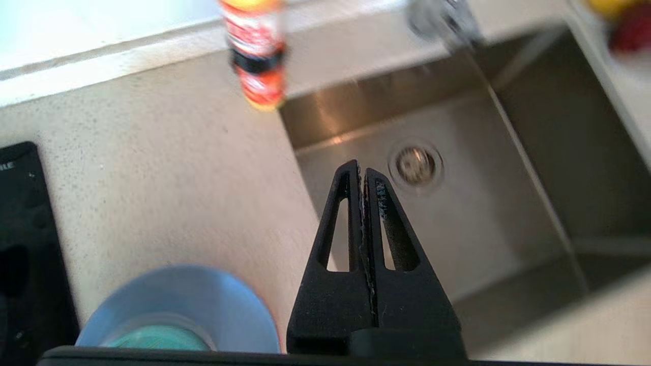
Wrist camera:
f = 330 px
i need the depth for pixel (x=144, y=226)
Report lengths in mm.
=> ~399 mm
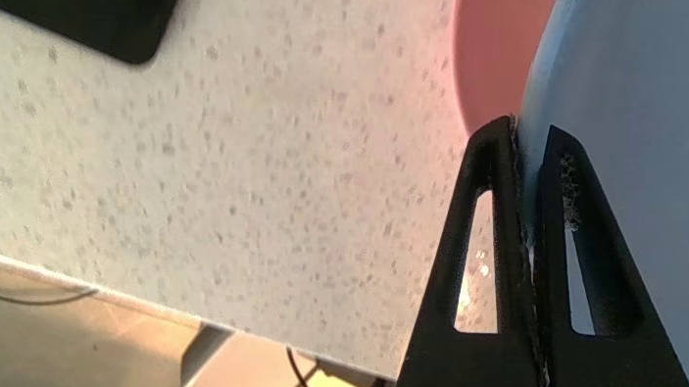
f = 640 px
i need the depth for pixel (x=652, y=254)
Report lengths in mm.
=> ~163 mm
